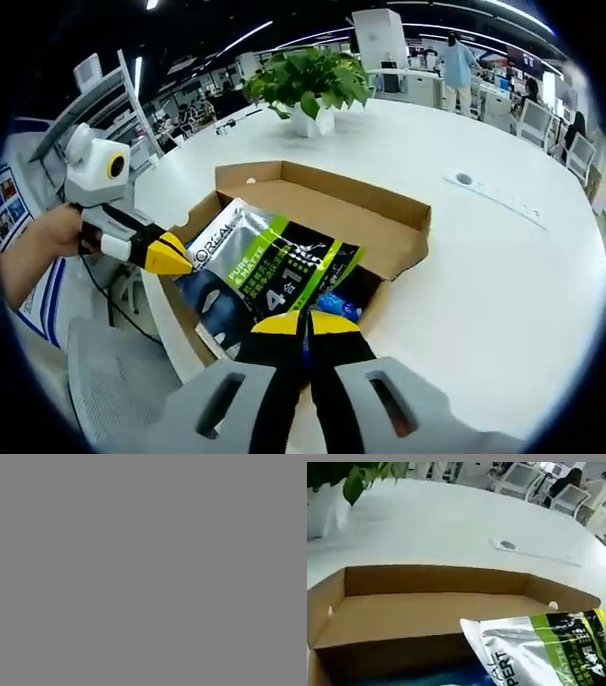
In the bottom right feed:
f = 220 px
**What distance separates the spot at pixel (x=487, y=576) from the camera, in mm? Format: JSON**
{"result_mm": 335}

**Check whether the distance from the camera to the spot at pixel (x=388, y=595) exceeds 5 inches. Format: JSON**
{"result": true}

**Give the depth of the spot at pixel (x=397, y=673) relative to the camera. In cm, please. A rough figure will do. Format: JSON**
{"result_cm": 18}

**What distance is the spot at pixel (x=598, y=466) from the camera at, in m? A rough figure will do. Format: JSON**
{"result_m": 4.49}

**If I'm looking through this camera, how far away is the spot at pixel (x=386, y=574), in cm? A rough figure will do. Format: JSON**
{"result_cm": 29}

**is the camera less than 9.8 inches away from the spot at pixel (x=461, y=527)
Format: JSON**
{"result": false}

